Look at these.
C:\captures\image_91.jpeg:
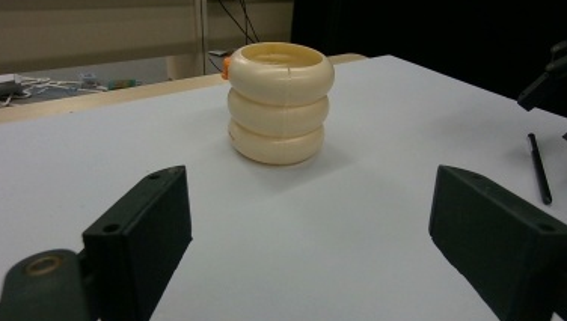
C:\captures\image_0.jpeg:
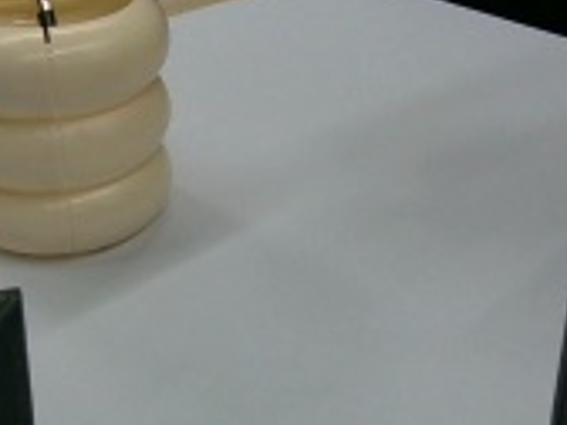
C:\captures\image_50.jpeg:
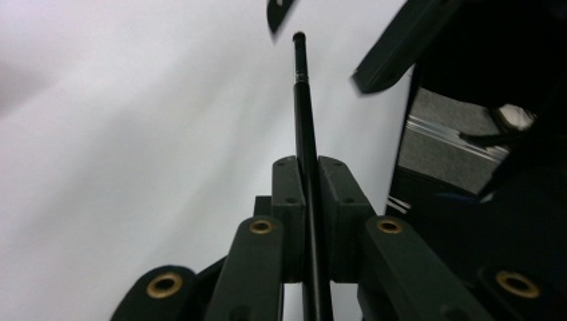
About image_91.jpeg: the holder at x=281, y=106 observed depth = 291 millimetres.
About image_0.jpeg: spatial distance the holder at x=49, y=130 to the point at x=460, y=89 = 307 millimetres.
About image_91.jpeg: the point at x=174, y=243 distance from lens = 87 millimetres.
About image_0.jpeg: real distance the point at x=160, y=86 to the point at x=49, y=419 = 150 millimetres.
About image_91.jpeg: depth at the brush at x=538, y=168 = 358 millimetres.
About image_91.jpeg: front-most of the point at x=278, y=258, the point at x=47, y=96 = The point at x=278, y=258.
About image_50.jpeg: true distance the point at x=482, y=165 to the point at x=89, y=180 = 1438 millimetres.
